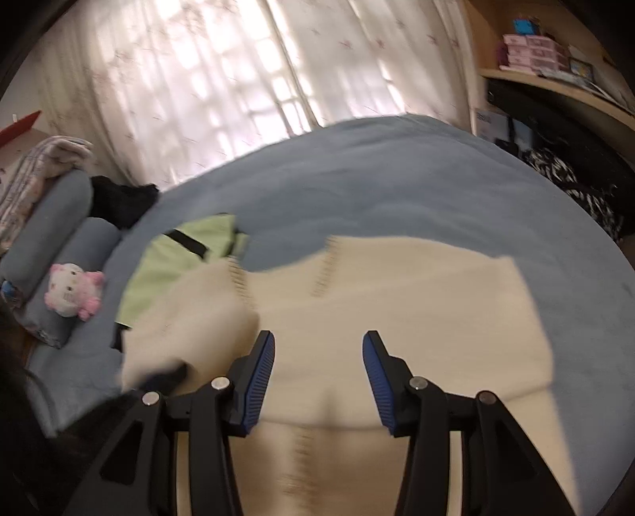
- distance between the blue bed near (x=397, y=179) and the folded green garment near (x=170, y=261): 51.1 cm
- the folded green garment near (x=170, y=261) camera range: 42.7 cm
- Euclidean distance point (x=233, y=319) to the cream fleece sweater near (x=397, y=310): 20.5 cm
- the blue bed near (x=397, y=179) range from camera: 48.5 cm
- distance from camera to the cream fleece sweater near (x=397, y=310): 26.8 cm
